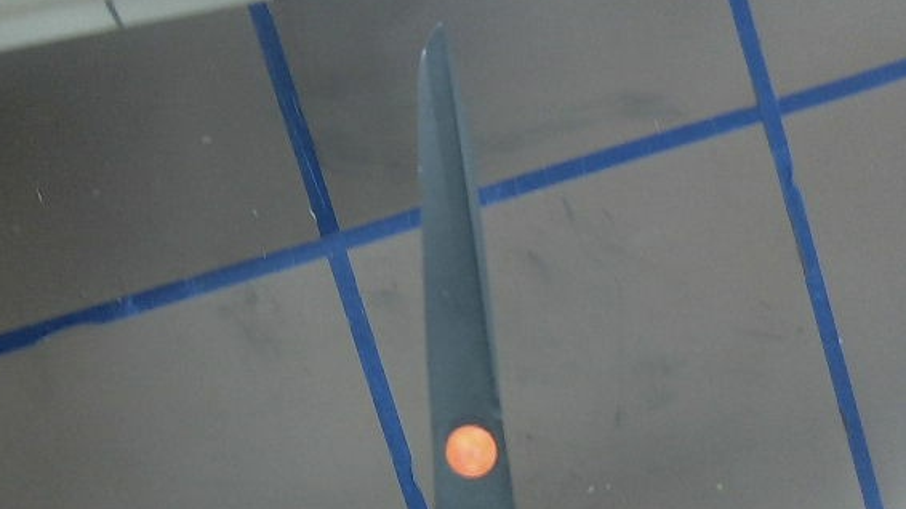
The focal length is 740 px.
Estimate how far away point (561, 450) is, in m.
0.388
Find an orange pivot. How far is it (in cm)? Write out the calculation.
Pixel: (471, 450)
Opposite edges: (471, 424), (471, 477)
Size in the image = 477 - 424 = 53 px
Real size ≈ 1.1 cm
Depth = focal length · real size / size in the image = 740 · 1.1 / 53 = 15.4 cm
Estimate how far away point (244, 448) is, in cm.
37.3
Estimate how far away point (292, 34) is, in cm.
36.5
